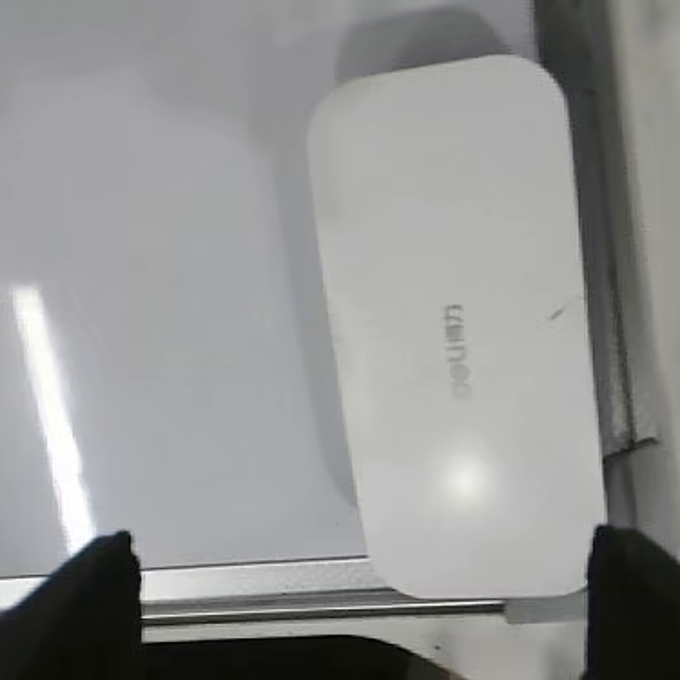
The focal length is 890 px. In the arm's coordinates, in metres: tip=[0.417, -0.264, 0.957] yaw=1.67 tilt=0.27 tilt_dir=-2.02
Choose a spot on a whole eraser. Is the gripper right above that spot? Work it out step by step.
Whole eraser: pixel (454, 327)
Spot straight below the gripper: (446, 394)
Offset right in the picture ≈ 0.002 m
Offset up in the picture ≈ 0.016 m
Picture right, in the arm's axes = (cos(yaw), sin(yaw)) = (cos(1.67), sin(1.67)) = (-0.099, 0.995)
Picture up, in the arm's axes = (-sin(yaw), cos(yaw)) = (-0.995, -0.099)
Move = offset right × picture right + offset up × picture up = 0.002 × (-0.099, 0.995) + 0.016 × (-0.995, -0.099) = (-0.016, 0.000) m
New position = tip + move = (0.417, -0.264) + (-0.016, 0.000) = (0.401, -0.264) m
Length of the move = √((-0.016)² + 0.000²) = 0.016 m
Lined up (within 0.02 m)? 0.016 < 0.02, so yes
